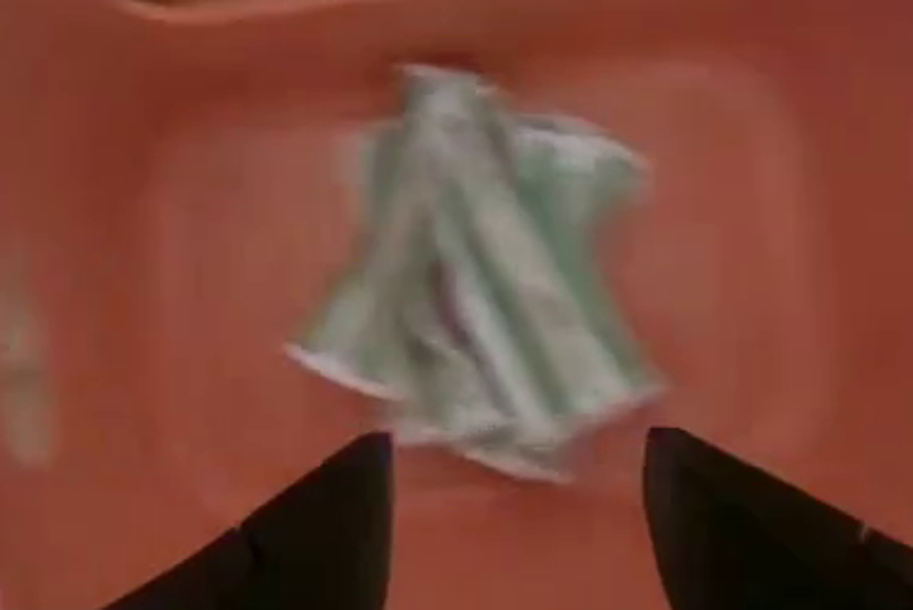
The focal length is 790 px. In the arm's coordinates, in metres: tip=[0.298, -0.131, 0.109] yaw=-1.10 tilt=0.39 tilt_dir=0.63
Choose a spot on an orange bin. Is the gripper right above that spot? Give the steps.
Orange bin: at (785, 52)
Going straight down, the gripper lands at: (504, 407)
Error right in the picture ≈ 0.072 m
Error up in the picture ≈ 0.090 m
Picture right, in the arm's axes = (cos(yaw), sin(yaw)) = (cos(-1.10), sin(-1.10)) = (0.454, -0.891)
Picture up, in the arm's axes = (-sin(yaw), cos(yaw)) = (0.891, 0.454)
Move = error right × picture right + error up × picture up = 0.072 × (0.454, -0.891) + 0.090 × (0.891, 0.454) = (0.113, -0.023) m
Target = tip + move = (0.298, -0.131) + (0.113, -0.023) = (0.411, -0.154) m
Length of the move = √(0.113² + (-0.023)²) = 0.115 m
Lined up (within 0.02 m)? 0.115 ≥ 0.02, so no
